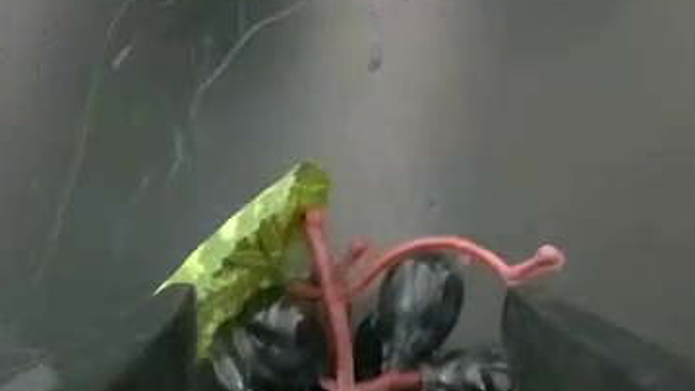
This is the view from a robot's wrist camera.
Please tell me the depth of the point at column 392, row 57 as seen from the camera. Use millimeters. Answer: 183 millimeters or so.
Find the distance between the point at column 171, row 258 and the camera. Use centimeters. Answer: Estimated at 16.2 centimeters.
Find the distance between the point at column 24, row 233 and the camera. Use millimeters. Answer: I'd estimate 161 millimeters.
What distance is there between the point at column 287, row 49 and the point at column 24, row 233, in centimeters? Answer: Roughly 8.9 centimeters.
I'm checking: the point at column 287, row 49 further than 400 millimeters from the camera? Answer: nope
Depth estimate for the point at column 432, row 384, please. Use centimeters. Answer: 12.9 centimeters, roughly.
